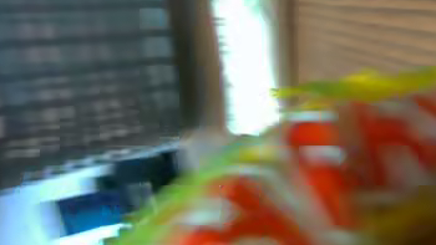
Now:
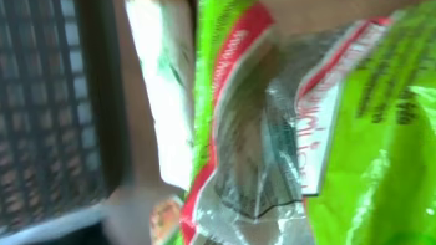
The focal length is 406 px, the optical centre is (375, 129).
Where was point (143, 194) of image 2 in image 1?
[216, 139]
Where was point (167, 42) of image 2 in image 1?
out of view
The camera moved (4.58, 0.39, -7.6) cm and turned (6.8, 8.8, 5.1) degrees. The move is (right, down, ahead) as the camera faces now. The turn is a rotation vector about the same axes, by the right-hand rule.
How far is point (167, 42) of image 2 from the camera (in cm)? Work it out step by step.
Same point in image 1: out of view, so can't triangulate
Estimated depth ≈ 33.6 cm
